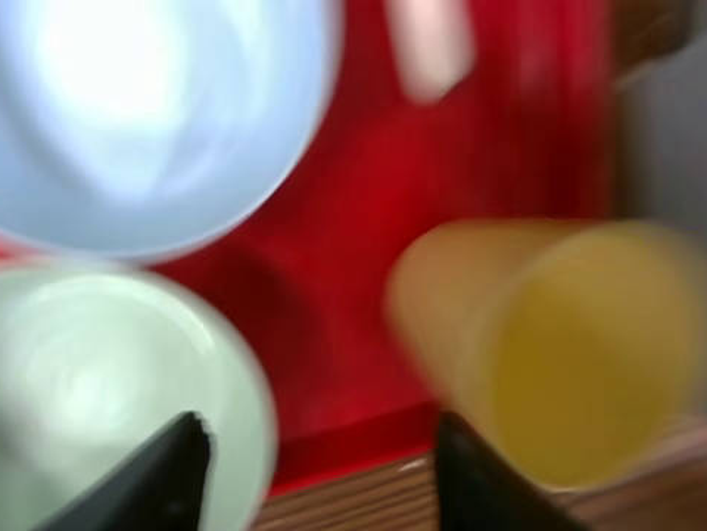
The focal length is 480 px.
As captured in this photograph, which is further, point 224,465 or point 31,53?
point 224,465

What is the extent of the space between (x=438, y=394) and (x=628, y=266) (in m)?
0.106

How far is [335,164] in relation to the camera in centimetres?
18.2

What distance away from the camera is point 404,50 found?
17.9 centimetres

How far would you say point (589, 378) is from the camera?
0.152 metres

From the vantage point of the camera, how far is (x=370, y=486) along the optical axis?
22.1cm

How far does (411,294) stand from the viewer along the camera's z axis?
180 millimetres

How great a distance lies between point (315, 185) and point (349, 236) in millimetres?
25

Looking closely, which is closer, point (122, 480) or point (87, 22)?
point (122, 480)

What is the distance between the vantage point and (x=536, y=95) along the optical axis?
0.198 meters

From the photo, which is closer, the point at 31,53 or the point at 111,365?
the point at 31,53

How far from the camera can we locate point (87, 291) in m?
0.163

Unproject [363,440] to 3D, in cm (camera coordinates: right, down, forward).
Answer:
(0.4, 7.5, 20.7)

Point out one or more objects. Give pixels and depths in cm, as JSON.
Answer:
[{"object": "pale blue bowl", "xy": [131, 103], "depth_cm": 15.7}, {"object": "cup", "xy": [572, 339], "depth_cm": 15.6}, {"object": "green bowl", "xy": [28, 385], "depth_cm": 16.5}]

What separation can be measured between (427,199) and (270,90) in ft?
0.250

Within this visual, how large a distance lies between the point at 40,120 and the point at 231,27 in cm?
7.0

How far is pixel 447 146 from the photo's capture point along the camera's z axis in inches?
7.59

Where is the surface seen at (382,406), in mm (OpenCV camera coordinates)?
(12, 62, 212)
